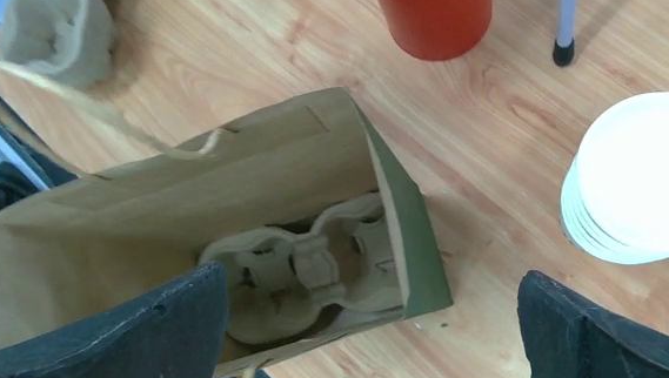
[request] how far away is point (75,350) from the camera in this shot
(A) 15.7 cm (B) 8.8 cm (C) 4.9 cm
[reply] (B) 8.8 cm
[request] So how far is point (529,335) from point (359,83)?
(A) 42.5 cm (B) 61.8 cm (C) 20.1 cm (D) 29.3 cm
[reply] (A) 42.5 cm
[request] Estimate the distance between the camera and point (529,335).
(A) 8.9 cm (B) 12.7 cm
[reply] (B) 12.7 cm
[request] In terms of distance to the camera, which is greater: point (46,228) or point (561,27)?
(A) point (46,228) (B) point (561,27)
[reply] (B) point (561,27)
[request] Please compute the straight-line distance between point (561,27) and point (75,350).
(A) 15.1 cm (B) 44.9 cm (C) 26.0 cm (D) 77.6 cm
[reply] (B) 44.9 cm
[request] Along the optical axis, what's the offset from point (222,218) to point (359,83)?
(A) 25.3 cm (B) 6.4 cm (C) 3.2 cm (D) 12.7 cm
[reply] (D) 12.7 cm
[request] What's the range from the camera to point (159,319)?
(A) 39.9 cm (B) 76.3 cm (C) 20.9 cm (D) 10.9 cm
[reply] (D) 10.9 cm
[request] Quick check: how far is point (159,319) from point (46,228)?
(A) 12.6 cm (B) 24.4 cm
[reply] (B) 24.4 cm
